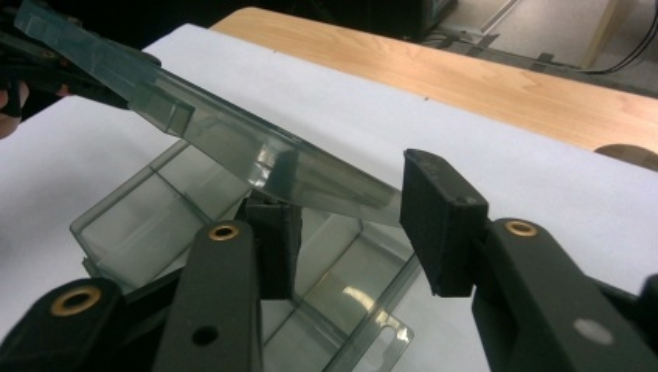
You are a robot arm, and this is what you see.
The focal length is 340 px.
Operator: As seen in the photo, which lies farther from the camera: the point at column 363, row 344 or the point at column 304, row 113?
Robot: The point at column 304, row 113 is deeper.
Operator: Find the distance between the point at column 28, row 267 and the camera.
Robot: It's 10.4 inches away.
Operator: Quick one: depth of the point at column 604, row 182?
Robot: About 8.5 inches from the camera.
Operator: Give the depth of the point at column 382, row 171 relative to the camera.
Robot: Its depth is about 10.1 inches.
